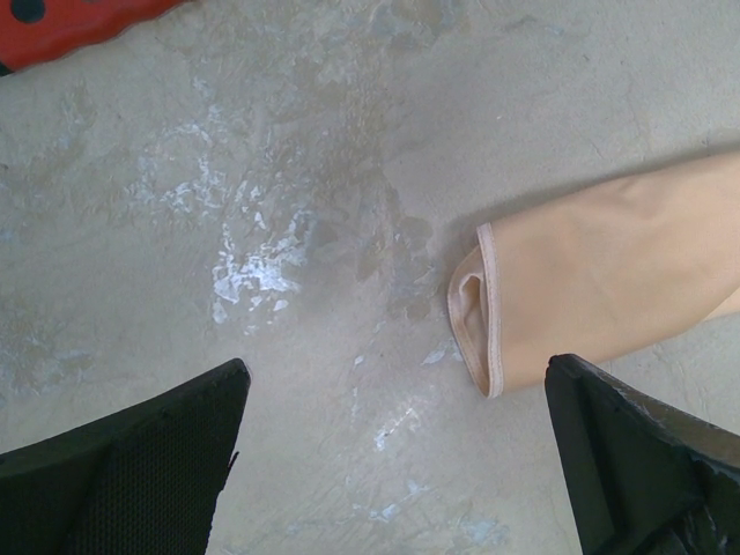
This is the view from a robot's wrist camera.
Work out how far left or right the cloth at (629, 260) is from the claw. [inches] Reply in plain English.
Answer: Taken left-right from the claw, the cloth at (629, 260) is located 4 inches to the right.
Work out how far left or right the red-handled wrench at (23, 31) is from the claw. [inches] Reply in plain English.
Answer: Taken left-right from the claw, the red-handled wrench at (23, 31) is located 7 inches to the left.
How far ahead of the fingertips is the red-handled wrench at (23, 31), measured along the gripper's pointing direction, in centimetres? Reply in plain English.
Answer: Along where the gripper points, the separation between its tips and the red-handled wrench at (23, 31) is 15 centimetres.
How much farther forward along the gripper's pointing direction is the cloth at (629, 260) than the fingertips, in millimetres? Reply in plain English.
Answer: In the gripper's forward direction, the gap from the tips to the cloth at (629, 260) measures 104 millimetres.
